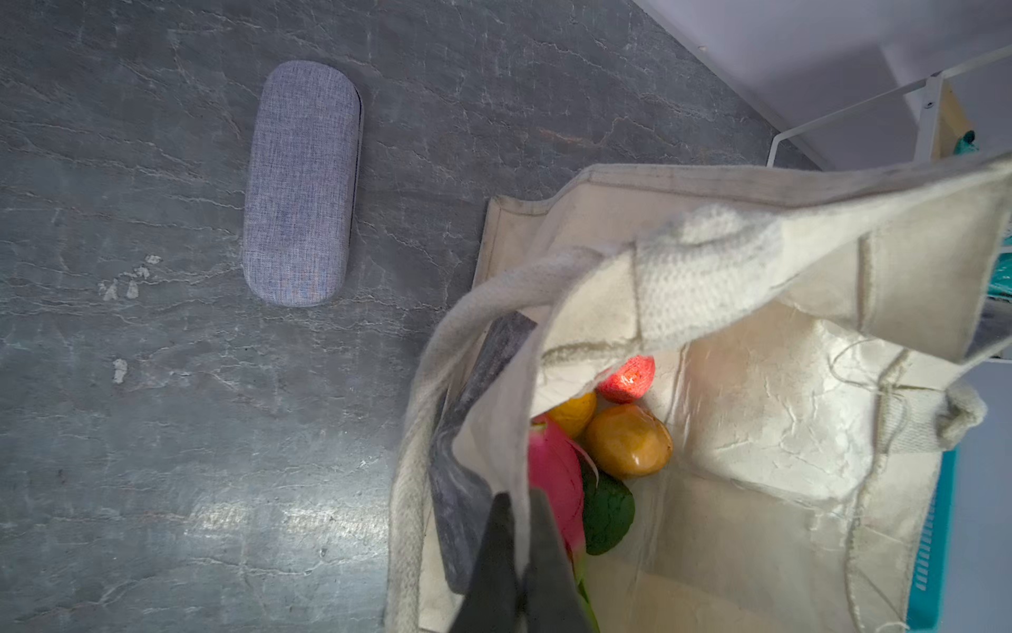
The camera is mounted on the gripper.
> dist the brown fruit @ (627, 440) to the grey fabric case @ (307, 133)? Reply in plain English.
The distance separating the brown fruit @ (627, 440) and the grey fabric case @ (307, 133) is roughly 302mm.
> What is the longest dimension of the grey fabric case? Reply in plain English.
The longest side of the grey fabric case is approximately 159mm.
